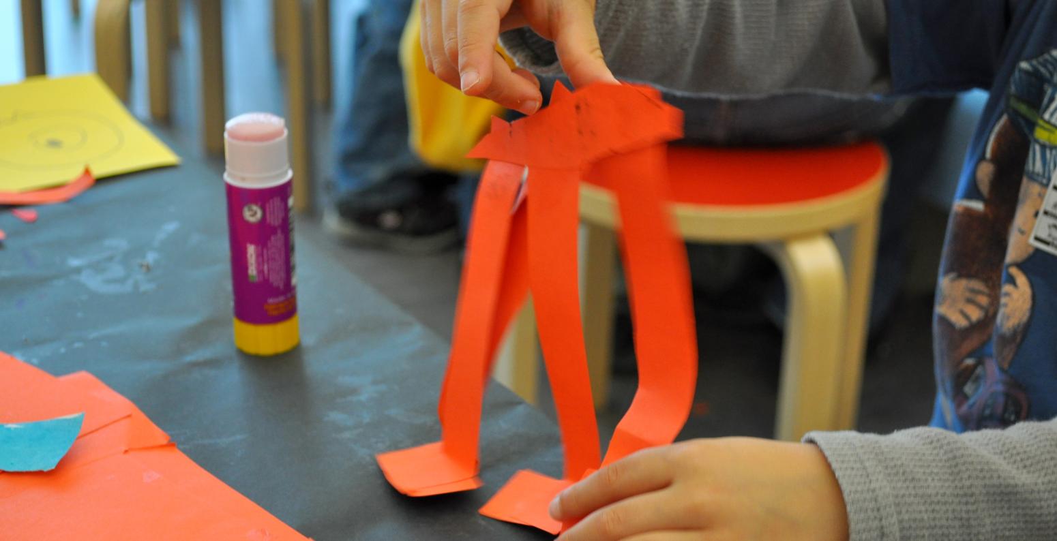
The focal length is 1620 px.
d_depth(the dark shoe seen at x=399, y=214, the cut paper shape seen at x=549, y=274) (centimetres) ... 133
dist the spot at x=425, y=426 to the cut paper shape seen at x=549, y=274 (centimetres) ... 12
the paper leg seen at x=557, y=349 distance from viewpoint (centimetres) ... 77
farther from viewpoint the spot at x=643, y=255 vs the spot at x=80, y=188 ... spot at x=80, y=188
